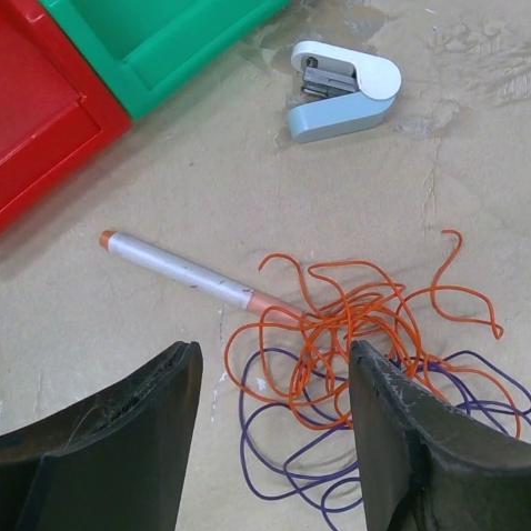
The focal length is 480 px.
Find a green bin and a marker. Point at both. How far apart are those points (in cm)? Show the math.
Green bin: pixel (181, 38), depth ≈ 25.3 cm
Marker: pixel (203, 280), depth ≈ 27.0 cm
Offset across the image ≈ 13.0 cm
Depth offset = 27.0 - 25.3 = 1.7 cm
Straight-line distance = √(offset across the image² + depth offset²) = √(13.0² + 1.7²) = 13.1 cm
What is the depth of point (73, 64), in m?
0.230
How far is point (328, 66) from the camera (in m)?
0.282
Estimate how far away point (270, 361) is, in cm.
27.7
